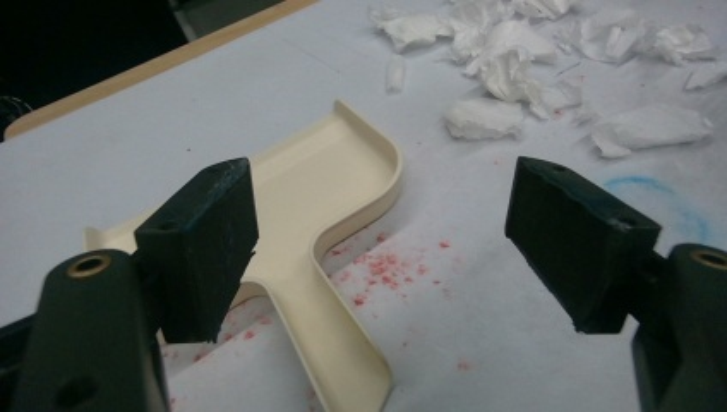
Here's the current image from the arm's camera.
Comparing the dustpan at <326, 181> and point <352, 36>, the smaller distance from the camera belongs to the dustpan at <326, 181>.
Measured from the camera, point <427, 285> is 0.173 m away.
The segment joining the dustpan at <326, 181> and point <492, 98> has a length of 0.130 m.
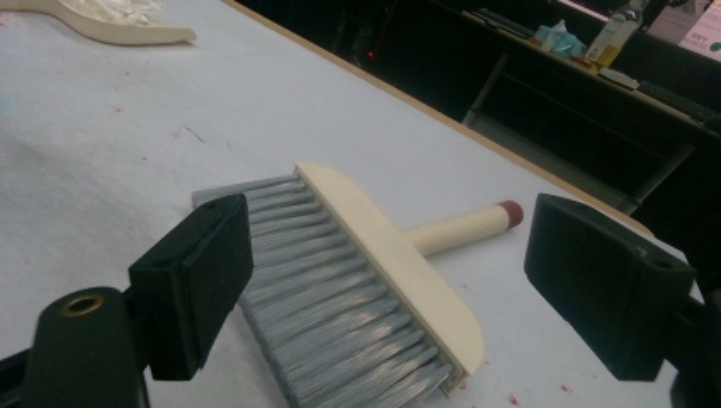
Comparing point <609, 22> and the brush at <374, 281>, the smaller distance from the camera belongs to the brush at <374, 281>.
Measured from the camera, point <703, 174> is 1.322 m away.
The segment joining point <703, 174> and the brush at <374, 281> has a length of 1.673 m.
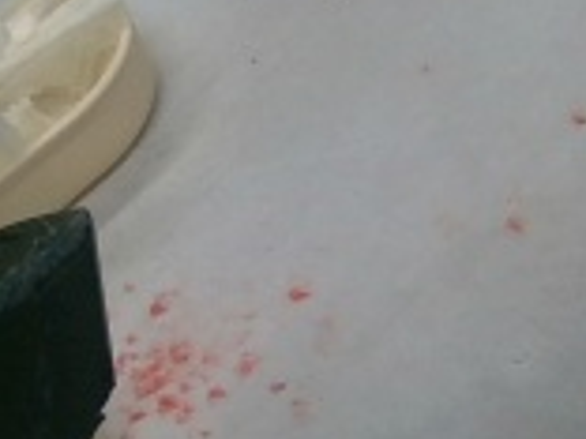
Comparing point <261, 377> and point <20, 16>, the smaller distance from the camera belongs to point <261, 377>.
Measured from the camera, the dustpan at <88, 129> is 0.201 m away.
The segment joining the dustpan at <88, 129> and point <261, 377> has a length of 0.079 m.
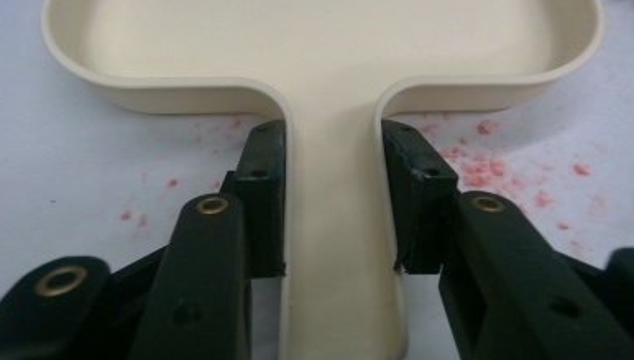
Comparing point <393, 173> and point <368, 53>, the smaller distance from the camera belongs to point <393, 173>.
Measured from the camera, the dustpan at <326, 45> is 0.118 m away.
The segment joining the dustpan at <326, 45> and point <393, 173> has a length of 0.055 m.
